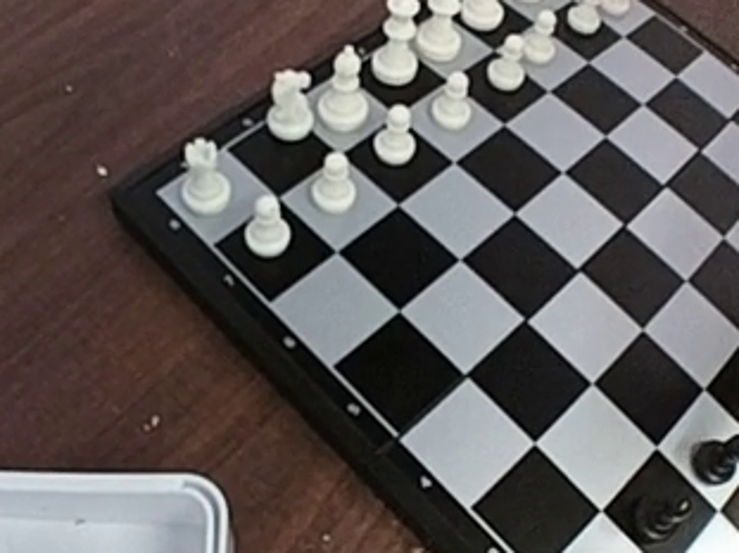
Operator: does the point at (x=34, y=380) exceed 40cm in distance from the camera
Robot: No
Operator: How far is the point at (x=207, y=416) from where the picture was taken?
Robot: About 26.6cm
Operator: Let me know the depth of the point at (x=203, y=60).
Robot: About 35.2cm
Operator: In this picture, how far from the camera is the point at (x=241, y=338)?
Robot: About 27.1cm
